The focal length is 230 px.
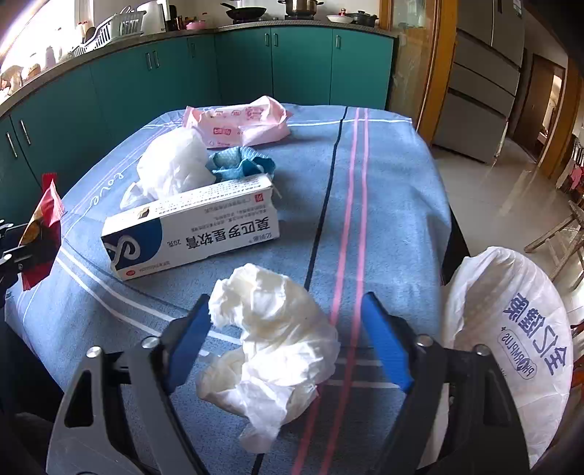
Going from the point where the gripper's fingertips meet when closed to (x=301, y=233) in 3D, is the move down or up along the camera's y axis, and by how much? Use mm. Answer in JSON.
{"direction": "up", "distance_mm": 39}

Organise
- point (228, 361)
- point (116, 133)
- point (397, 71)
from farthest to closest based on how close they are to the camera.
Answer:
point (397, 71) → point (116, 133) → point (228, 361)

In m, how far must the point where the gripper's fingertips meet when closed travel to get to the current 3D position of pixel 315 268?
0.033

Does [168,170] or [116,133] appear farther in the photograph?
[116,133]

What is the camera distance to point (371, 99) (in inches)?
53.47

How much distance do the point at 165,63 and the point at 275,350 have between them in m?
1.330

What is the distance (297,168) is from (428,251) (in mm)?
152

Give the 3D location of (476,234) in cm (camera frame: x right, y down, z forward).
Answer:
(91.6, -1.4, 81.9)

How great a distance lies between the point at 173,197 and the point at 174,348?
0.113m

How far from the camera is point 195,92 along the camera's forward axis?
113.8 centimetres

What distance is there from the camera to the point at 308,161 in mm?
238

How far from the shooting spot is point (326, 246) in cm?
16.6

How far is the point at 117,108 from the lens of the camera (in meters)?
0.603

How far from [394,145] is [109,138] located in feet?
3.178

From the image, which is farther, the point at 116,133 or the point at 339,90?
the point at 339,90

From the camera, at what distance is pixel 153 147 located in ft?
0.532

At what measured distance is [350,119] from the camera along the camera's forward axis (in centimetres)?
29.3

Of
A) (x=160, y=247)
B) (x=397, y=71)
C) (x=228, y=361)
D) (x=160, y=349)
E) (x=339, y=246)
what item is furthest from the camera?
(x=397, y=71)

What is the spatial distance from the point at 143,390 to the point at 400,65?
1697 millimetres

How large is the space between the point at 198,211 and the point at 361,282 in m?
0.118

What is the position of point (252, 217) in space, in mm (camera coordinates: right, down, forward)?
(-25, -13, 150)

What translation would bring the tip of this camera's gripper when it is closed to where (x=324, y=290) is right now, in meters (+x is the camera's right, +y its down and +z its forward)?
(0.022, -0.002, 0.013)

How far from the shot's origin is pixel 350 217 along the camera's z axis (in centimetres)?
18.6

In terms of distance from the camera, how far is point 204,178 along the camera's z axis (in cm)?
16.1

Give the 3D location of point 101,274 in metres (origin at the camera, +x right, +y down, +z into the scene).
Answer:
(-0.166, 0.034, 0.145)

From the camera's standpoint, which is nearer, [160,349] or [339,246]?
[160,349]

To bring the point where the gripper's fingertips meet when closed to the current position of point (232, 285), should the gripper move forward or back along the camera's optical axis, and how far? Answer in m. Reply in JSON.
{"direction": "back", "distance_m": 0.039}
